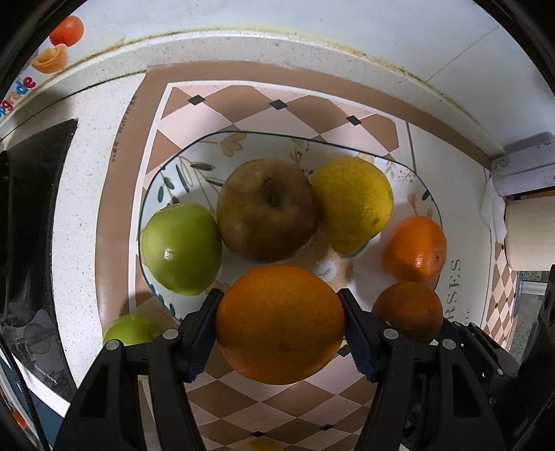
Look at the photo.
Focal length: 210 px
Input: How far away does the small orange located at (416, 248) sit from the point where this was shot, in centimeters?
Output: About 14.2 centimeters from the camera.
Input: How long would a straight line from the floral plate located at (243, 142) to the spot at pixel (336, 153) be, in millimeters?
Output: Approximately 76 millimeters.
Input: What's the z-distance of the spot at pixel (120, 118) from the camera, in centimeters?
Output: The depth is 15.8 centimeters.
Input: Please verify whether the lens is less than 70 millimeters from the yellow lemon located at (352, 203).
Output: No.
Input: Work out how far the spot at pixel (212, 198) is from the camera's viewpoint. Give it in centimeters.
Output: The depth is 16.4 centimeters.
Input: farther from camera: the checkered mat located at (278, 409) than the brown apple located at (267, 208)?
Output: Yes.
